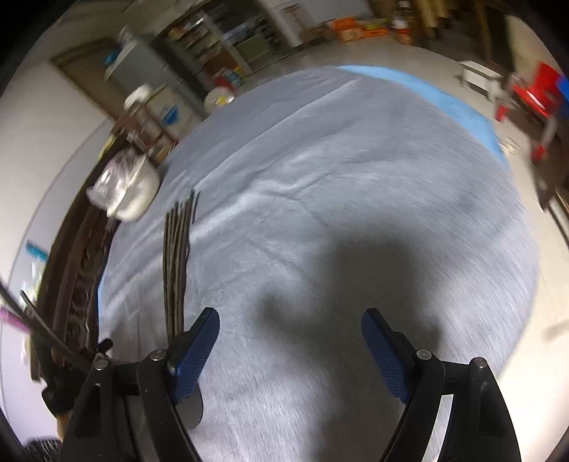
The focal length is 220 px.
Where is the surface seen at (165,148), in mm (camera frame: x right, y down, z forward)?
(-922, -767, 1324)

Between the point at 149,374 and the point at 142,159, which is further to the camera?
the point at 142,159

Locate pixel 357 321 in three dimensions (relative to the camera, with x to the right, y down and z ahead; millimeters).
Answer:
(51, 51, 147)

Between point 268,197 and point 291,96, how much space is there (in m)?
0.278

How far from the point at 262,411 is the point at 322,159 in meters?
0.262

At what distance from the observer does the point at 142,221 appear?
445 mm

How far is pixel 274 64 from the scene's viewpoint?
302.8 centimetres

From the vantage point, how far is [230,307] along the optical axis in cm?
20.7

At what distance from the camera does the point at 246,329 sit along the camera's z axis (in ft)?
0.614

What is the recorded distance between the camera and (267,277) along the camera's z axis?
20.2 centimetres

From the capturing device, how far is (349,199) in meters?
0.195

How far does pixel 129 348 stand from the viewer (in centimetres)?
26.9

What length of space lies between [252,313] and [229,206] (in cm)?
15.0

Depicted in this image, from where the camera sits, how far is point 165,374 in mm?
63

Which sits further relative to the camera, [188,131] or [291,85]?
[188,131]

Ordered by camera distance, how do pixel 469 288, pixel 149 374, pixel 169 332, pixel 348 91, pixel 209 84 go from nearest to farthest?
1. pixel 149 374
2. pixel 469 288
3. pixel 169 332
4. pixel 348 91
5. pixel 209 84

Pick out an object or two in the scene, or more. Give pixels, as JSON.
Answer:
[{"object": "red chair", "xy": [533, 94]}]

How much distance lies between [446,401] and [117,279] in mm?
590
